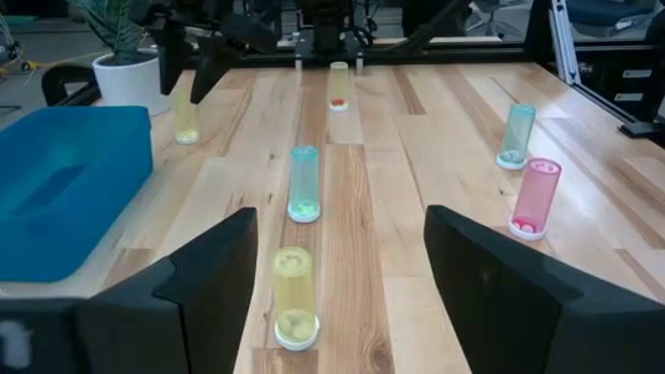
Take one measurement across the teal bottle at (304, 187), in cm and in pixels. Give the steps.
Physical span ≈ 6.8 cm
Edge pixels: (304, 146), (304, 222)
Span in pixels = 222 − 146 = 76 px
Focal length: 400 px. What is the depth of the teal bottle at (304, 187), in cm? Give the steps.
Distance = focal length × physical span ÷ span in pixels = 400 × 6.8 ÷ 76 = 35.8 cm
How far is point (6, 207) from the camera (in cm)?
37.2
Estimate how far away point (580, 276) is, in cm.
6.5
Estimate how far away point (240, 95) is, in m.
0.62
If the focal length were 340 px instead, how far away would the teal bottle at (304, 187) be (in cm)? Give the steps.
Distance = focal length × physical span ÷ span in pixels = 340 × 6.8 ÷ 76 = 30.4 cm
